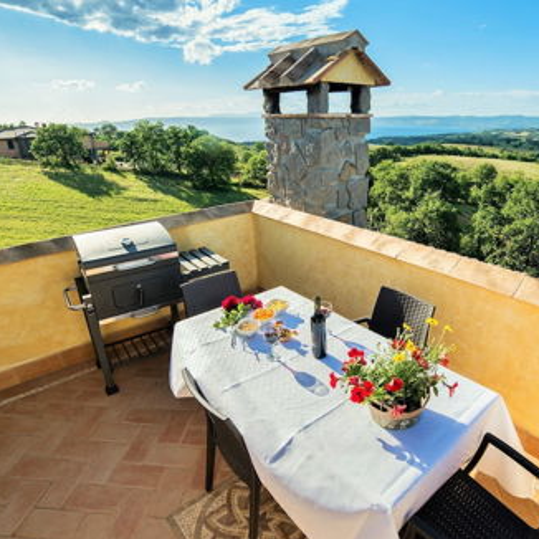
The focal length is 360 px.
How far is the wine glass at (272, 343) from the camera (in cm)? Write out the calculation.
Edge pixels: (272, 323), (269, 358)
Real size ~ 23.7 cm
Size in the image = sqrt((272 - 269)**2 + (358 - 323)**2) = 35 px
Distance from the camera = focal length * real size / size in the image = 360 * 23.7 / 35 = 243.8 cm
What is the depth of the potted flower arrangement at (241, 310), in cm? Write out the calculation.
Edge pixels: (214, 326), (256, 296)
Real size ~ 36.7 cm
Size in the image = sqrt((256 - 214)**2 + (326 - 296)**2) = 52 px
Distance from the camera = focal length * real size / size in the image = 360 * 36.7 / 52 = 254.1 cm
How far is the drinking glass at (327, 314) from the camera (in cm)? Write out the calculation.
Edge pixels: (330, 301), (325, 332)
Real size ~ 20.5 cm
Size in the image = sqrt((330 - 325)**2 + (332 - 301)**2) = 31 px
Distance from the camera = focal length * real size / size in the image = 360 * 20.5 / 31 = 238.1 cm
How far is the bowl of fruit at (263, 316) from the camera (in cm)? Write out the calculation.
Edge pixels: (252, 318), (274, 311)
Real size ~ 16.5 cm
Size in the image = sqrt((274 - 252)**2 + (318 - 311)**2) = 23 px
Distance from the camera = focal length * real size / size in the image = 360 * 16.5 / 23 = 258.3 cm
